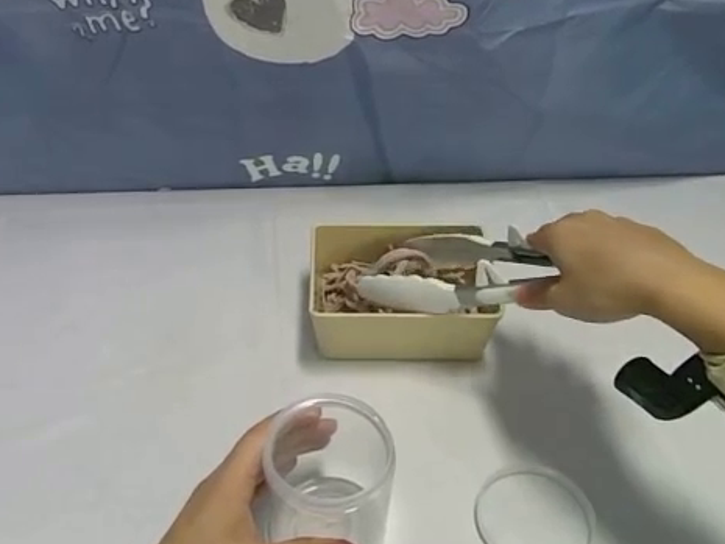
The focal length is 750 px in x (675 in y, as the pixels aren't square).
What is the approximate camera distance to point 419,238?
0.611m

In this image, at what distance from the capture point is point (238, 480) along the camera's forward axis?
0.439 meters

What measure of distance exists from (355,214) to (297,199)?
0.249ft

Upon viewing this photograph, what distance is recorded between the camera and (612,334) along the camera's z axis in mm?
640

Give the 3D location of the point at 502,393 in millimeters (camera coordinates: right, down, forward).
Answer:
(105, 101, 597)

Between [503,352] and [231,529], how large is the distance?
27.9 centimetres

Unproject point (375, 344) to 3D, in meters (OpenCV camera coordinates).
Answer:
(0.009, 0.062, 0.605)

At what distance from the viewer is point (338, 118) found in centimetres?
67.3

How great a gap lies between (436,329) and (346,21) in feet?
0.919

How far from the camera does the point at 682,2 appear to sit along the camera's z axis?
639 mm

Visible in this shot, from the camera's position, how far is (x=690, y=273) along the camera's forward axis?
403mm

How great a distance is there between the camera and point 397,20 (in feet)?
1.891

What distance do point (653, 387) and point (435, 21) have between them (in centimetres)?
33.8

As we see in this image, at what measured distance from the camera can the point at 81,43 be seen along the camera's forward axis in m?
0.595

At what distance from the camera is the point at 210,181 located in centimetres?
74.7

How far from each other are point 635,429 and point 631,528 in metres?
0.082

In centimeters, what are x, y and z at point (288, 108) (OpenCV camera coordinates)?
(-6.7, -16.5, 66.1)

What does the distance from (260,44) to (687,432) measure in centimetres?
46.4

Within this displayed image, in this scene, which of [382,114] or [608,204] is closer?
[382,114]
